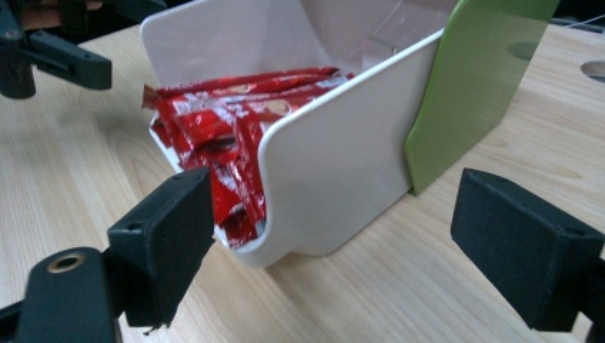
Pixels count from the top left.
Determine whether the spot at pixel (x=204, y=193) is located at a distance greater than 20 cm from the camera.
No
